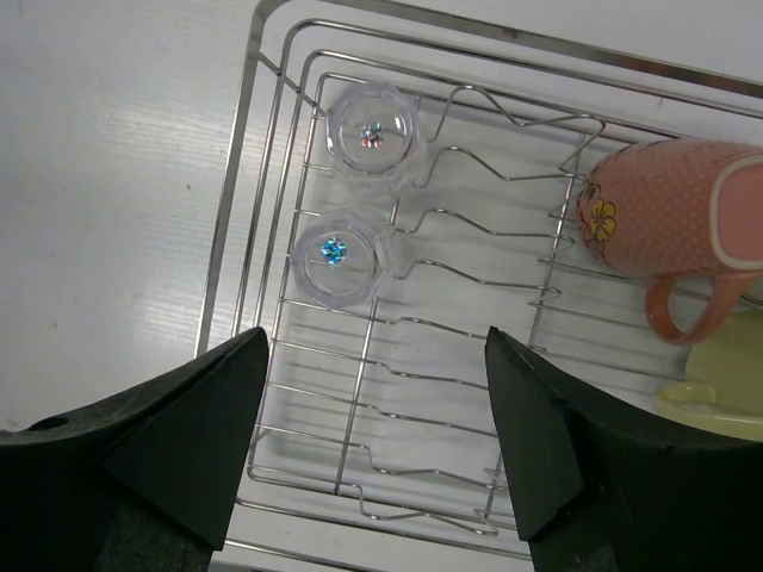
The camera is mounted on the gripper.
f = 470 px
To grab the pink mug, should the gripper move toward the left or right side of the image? right
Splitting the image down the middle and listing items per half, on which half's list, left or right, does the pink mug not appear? left
